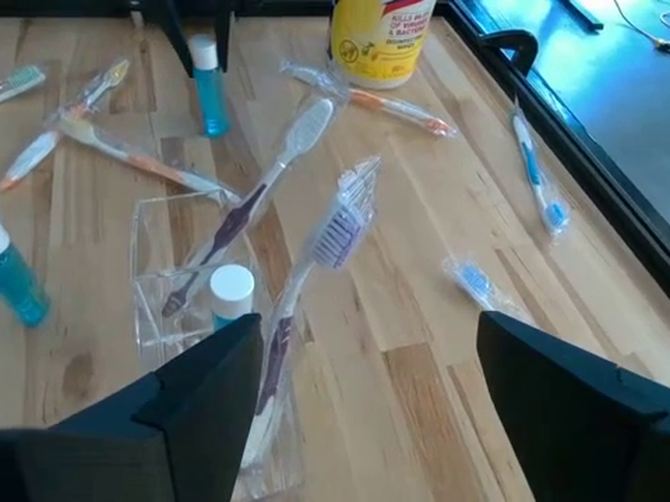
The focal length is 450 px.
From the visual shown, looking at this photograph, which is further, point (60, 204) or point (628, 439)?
point (60, 204)

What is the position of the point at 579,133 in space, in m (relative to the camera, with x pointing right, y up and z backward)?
(0.275, 0.132, -0.501)

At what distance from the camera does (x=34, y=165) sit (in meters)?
0.375

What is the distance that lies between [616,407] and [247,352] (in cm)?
6.4

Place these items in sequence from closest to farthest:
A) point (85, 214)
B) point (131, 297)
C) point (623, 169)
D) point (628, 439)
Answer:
1. point (628, 439)
2. point (131, 297)
3. point (85, 214)
4. point (623, 169)

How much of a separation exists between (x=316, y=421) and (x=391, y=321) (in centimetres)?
9.5

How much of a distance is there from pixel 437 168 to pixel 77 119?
34.5 centimetres

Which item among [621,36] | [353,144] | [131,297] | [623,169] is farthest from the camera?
[621,36]

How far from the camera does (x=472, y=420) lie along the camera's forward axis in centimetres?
30.8

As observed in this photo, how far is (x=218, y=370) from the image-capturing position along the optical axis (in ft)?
0.246

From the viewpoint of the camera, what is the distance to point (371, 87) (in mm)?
510

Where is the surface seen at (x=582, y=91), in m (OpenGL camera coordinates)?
(1.298, 0.838, -2.339)

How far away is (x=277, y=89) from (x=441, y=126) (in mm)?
183

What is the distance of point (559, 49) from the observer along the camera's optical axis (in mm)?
2559

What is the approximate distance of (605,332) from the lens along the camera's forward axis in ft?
1.203

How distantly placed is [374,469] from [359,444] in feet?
0.057

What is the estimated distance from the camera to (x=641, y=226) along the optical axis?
42.1 cm

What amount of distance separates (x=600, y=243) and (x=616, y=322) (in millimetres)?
86

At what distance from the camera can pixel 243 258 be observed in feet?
1.167

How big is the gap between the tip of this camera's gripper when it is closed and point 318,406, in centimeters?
20.8

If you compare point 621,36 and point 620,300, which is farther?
point 621,36

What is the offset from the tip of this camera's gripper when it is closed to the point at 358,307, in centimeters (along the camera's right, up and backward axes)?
(0.7, -2.5, -23.7)

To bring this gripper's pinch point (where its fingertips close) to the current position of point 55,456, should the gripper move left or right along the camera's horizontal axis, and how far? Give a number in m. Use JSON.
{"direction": "left", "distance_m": 0.034}

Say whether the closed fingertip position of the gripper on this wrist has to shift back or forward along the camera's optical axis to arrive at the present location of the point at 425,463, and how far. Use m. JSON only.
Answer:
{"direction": "forward", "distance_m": 0.178}

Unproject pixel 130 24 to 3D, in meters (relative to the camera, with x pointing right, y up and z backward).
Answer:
(-0.239, 0.265, -0.520)

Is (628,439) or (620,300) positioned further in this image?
(620,300)

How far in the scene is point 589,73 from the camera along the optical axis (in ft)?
8.048
